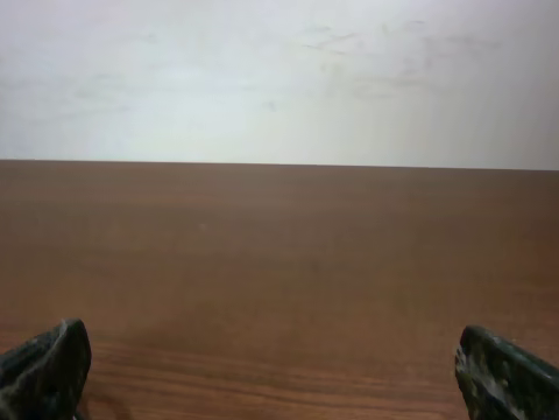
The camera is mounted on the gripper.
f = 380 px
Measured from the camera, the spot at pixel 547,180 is fifty-six centimetres away.
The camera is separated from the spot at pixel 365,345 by thirty-one centimetres.
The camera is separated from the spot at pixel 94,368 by twenty-nine centimetres.
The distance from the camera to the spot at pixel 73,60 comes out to fifty-nine centimetres.
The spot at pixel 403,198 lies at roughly fifty-two centimetres from the camera.
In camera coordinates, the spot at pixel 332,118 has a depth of fifty-nine centimetres.
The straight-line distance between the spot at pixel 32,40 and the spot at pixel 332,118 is forty-eight centimetres.
